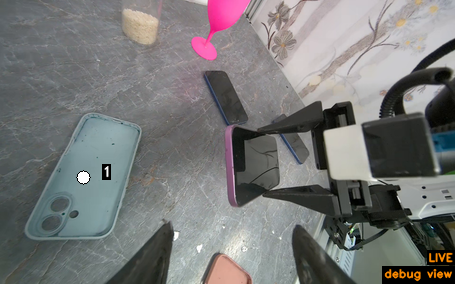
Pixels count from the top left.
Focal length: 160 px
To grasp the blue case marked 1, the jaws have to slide left.
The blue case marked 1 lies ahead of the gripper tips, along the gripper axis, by 103 millimeters.
